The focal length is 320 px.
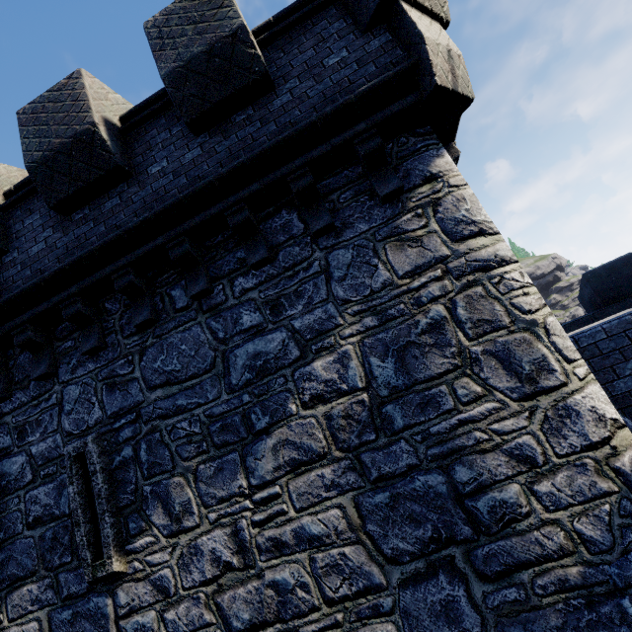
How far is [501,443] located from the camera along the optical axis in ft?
11.3

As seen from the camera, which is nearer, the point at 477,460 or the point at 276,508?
the point at 477,460

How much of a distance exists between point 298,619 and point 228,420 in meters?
2.38

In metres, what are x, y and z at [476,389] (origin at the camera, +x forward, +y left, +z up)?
(3.59, -1.82, -0.84)

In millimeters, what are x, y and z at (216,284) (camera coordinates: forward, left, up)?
(4695, 1475, 462)

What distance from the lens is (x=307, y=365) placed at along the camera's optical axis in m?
4.12

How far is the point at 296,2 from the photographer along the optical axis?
470 centimetres

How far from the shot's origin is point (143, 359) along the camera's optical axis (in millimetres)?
4773

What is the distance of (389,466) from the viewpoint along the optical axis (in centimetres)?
367

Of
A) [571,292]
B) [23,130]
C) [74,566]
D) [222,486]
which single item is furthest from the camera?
[571,292]

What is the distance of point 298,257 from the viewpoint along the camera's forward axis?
4445mm

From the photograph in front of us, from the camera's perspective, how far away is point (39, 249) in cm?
507

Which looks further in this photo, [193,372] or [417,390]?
[193,372]

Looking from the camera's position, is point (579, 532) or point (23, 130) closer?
point (579, 532)

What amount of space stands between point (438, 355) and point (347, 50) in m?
4.24

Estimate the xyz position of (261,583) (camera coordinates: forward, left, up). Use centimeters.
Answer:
(378, 66, -320)

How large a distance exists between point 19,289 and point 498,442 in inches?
276

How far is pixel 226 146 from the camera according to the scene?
14.8 feet

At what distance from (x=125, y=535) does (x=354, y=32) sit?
24.8 feet

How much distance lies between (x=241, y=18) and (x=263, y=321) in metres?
4.02

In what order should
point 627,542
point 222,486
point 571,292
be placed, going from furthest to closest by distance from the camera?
1. point 571,292
2. point 222,486
3. point 627,542

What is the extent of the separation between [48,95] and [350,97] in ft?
15.4

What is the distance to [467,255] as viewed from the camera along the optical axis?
388cm
